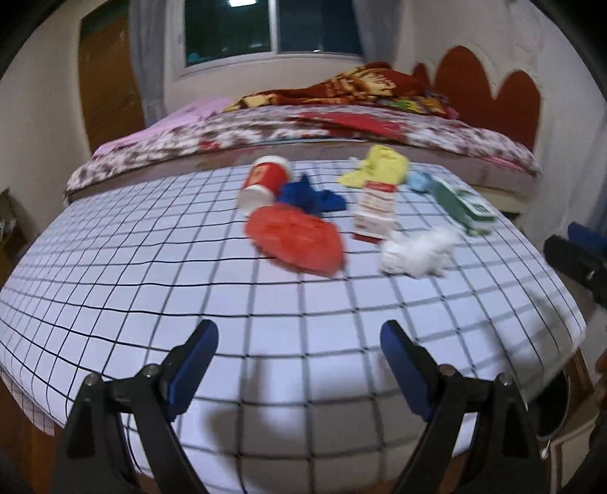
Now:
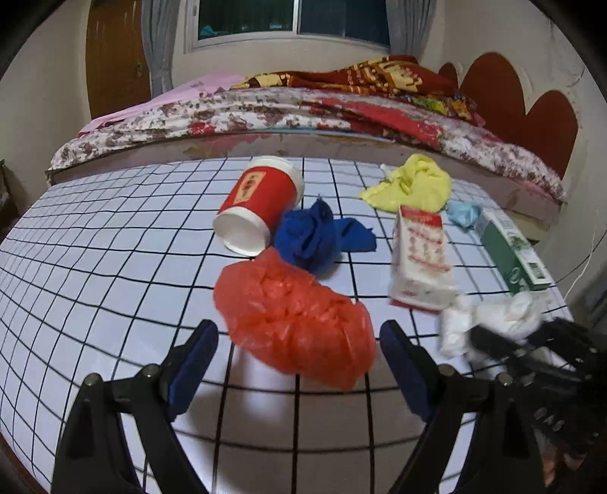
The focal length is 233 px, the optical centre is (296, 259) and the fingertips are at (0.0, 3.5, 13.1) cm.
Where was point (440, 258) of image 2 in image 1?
[387, 207]
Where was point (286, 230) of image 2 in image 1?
[285, 194]
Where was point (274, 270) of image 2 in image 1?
[280, 208]
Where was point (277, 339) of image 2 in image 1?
[284, 235]
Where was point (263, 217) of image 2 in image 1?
[270, 188]
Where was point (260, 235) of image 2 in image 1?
[269, 200]
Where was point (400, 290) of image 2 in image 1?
[356, 224]
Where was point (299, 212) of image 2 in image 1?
[293, 184]
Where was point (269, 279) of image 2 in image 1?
[278, 210]
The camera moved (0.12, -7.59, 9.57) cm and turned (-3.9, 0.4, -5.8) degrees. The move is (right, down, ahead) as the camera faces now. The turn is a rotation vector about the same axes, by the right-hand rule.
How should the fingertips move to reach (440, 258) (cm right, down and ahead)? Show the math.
Match in image 1: (387, 207)
Lens distortion: too large to triangulate
Estimated depth ~ 16.8 cm
Right of the camera ~ 12.1 cm
Down from the camera ~ 0.0 cm
From the fingertips = (right, down, depth) - fingertips = (12.1, 0.0, 16.8) - (0.0, 3.5, 13.1) = (12.1, -3.5, 3.7) cm
If I closed now, would that point be between the fingertips? no
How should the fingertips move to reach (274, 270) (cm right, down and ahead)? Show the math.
Match in image 1: (280, 208)
Lens distortion: small
Without the rotation = (280, 208) rotated by (3.9, -0.4, 5.8) degrees = (284, 190)
Shift in y = 190 - 270 = -80 px
Pixels from centre = 190 - 259 = -69 px
Depth = (focal length * move down - pixels from centre * move ahead) / shift = (233 * (-7.59) - (-69) * 9.57) / (-80) = (-1768.47 - (-660.33)) / (-80) = -1108.14 / (-80) = 13.9 cm
Right of the camera = (x - centre x) * depth / focal length = (274 - 296) * 13.9 / 233 = -1.3 cm
Down from the camera = (y - centre y) * depth / focal length = (270 - 259) * 13.9 / 233 = 0.7 cm
From the fingertips = (right, down, depth) - fingertips = (-1.3, 0.7, 13.9) - (0.0, 3.5, 13.1) = (-1.3, -2.8, 0.8) cm
If I closed now, would that point be between the fingertips? no
